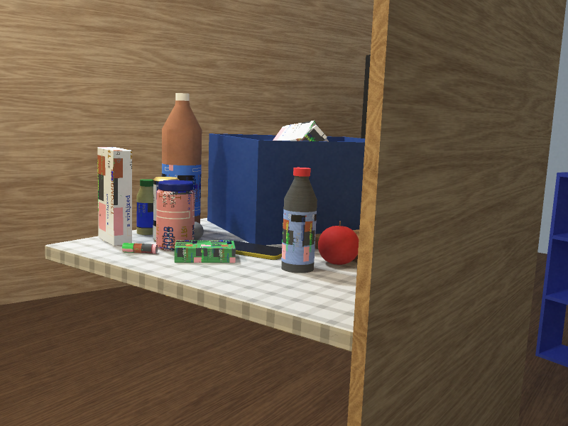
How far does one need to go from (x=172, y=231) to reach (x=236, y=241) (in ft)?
0.48

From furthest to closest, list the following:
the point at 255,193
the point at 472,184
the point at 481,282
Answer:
the point at 255,193, the point at 481,282, the point at 472,184

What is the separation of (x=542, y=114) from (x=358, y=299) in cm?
83.8

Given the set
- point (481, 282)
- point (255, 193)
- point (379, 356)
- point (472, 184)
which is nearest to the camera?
point (379, 356)

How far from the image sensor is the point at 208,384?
245.6 cm

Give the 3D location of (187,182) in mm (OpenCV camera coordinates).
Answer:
(-191, -59, 1153)

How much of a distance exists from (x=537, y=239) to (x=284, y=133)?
68.6cm

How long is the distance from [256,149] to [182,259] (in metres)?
0.28

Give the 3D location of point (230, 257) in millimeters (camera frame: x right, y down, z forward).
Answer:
(-99, 82, 1077)

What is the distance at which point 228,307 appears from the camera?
886mm

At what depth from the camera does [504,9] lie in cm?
101.3

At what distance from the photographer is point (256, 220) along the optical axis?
1.22 meters

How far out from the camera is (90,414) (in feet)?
7.15

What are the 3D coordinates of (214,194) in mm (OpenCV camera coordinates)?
(-172, -45, 1440)

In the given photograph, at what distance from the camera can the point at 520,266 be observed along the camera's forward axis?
134.7 cm

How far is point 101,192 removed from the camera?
1.21 meters

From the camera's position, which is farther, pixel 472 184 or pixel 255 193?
pixel 255 193

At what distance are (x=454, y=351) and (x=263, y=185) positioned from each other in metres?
0.49

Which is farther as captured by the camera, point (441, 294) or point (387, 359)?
point (441, 294)

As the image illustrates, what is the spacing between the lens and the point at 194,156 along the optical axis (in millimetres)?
1293

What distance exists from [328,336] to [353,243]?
12.39 inches

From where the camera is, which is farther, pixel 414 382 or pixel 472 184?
pixel 472 184

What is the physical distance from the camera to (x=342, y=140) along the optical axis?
1623mm
